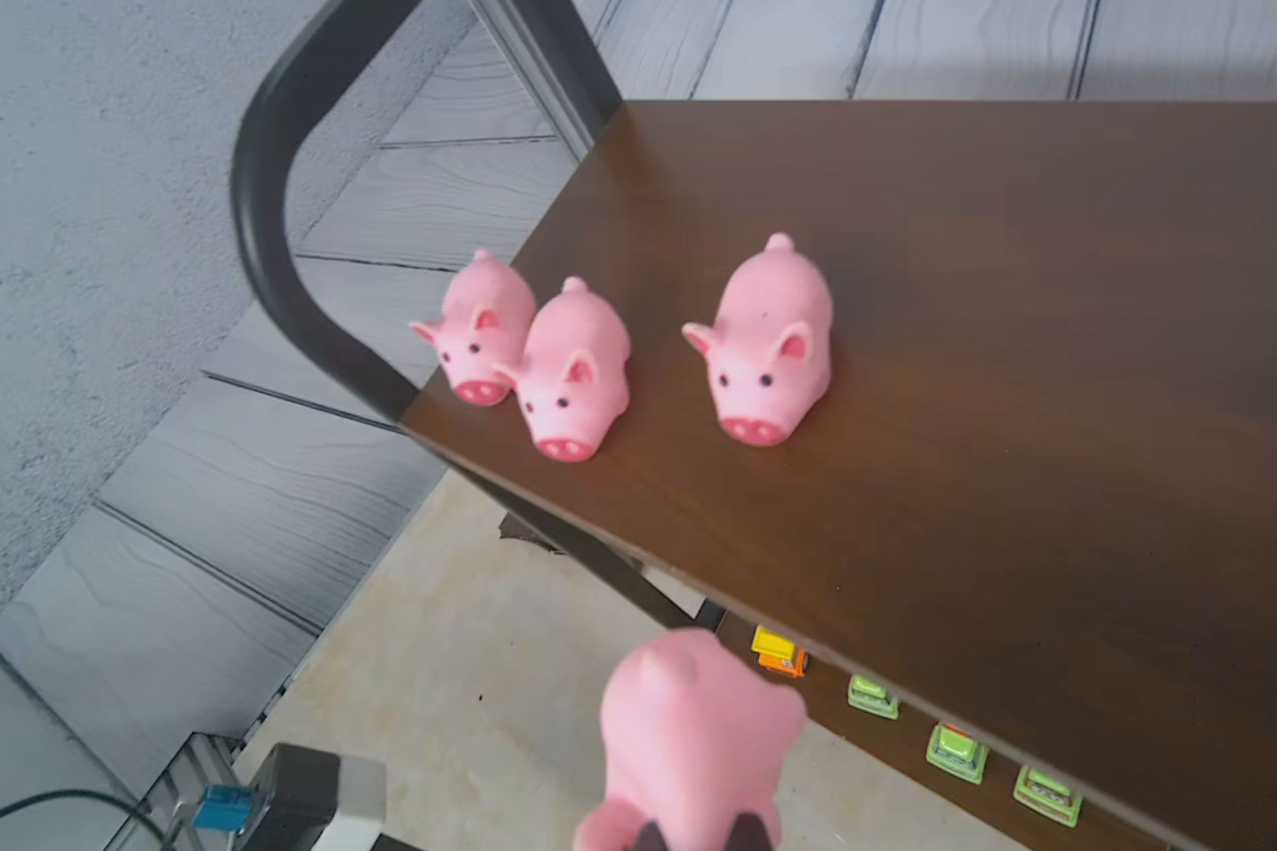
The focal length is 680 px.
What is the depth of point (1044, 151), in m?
0.19
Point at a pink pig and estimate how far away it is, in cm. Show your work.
Position in the image: (474, 338)
Endpoints: (445, 373), (527, 284)
Size in the image = √((527 - 445)² + (373 - 284)²) = 121 px
Physical size ≈ 3.8 cm
Depth = focal length × physical size / size in the image = 680 × 3.8 / 121 = 21.4 cm
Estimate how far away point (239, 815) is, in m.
0.25
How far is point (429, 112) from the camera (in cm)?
65.3
